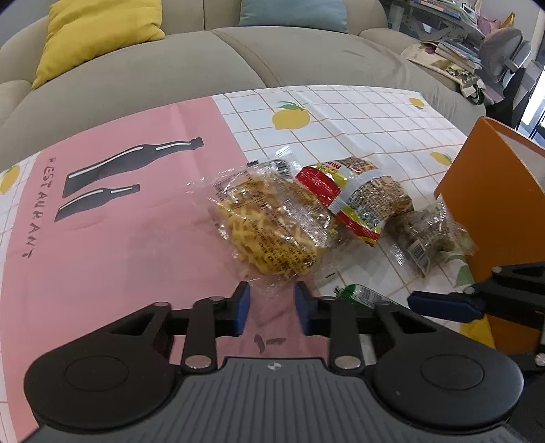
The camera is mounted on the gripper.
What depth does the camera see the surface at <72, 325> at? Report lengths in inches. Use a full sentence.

The distance between the lens and the surface at <72, 325> is 5.4 in.

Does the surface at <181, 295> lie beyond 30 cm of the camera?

No

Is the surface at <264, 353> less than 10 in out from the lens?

Yes

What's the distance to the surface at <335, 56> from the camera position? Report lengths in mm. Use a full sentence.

The range from the camera to the surface at <335, 56> is 523 mm.

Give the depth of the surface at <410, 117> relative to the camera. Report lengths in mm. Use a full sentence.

The estimated depth of the surface at <410, 117> from the camera is 381 mm.

